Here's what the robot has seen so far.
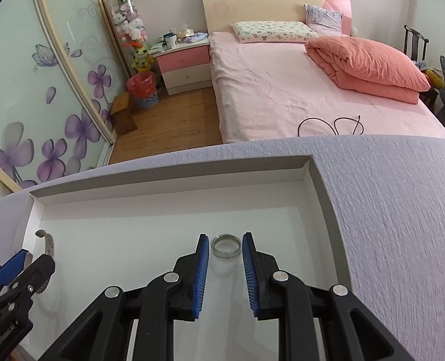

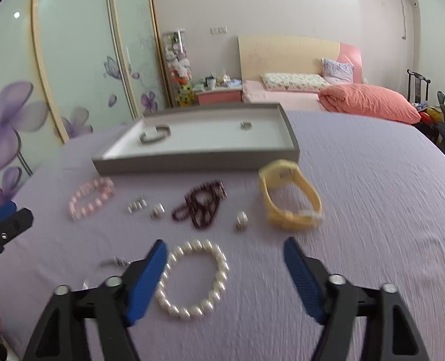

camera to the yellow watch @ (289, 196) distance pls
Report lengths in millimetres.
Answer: 220 mm
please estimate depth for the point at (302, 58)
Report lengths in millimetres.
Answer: 1745 mm
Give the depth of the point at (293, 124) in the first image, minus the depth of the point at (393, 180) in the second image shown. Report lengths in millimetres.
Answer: 428 mm
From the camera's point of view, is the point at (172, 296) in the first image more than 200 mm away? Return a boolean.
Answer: False
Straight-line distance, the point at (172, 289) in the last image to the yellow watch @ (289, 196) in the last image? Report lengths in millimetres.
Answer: 161 mm
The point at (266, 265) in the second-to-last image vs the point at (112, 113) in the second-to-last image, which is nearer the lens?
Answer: The point at (266, 265) in the second-to-last image
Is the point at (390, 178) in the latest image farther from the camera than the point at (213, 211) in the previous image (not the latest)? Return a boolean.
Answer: True
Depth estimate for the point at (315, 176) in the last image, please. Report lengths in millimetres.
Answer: 243 mm
